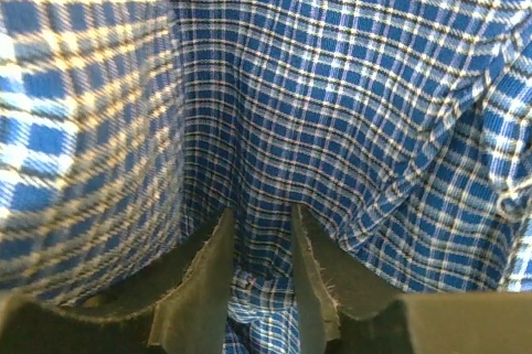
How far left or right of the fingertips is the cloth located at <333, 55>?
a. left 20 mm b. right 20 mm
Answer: b
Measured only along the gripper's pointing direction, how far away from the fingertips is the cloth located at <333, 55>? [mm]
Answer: 17 mm.
